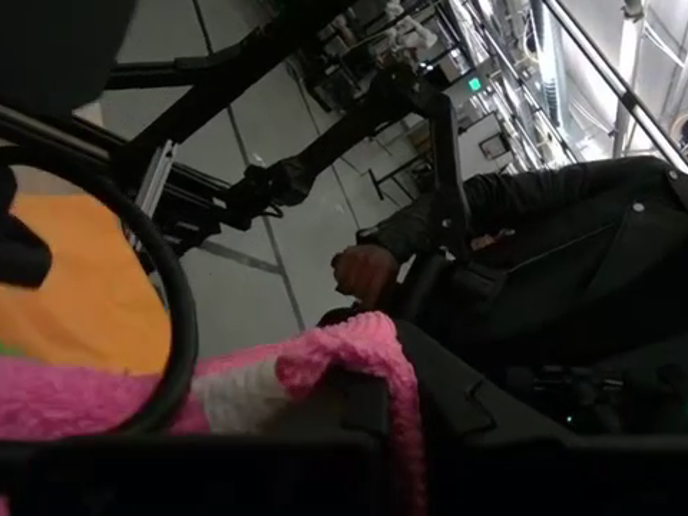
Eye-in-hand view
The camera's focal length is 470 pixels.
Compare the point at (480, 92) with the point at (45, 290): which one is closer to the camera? the point at (45, 290)
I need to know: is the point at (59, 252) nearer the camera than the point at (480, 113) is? yes
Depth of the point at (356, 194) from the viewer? 5.15m
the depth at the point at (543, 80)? 4.96m
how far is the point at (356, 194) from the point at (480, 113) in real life 1.81m
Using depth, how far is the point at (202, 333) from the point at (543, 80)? 4.65m
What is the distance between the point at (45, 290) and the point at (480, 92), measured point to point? 5.61m
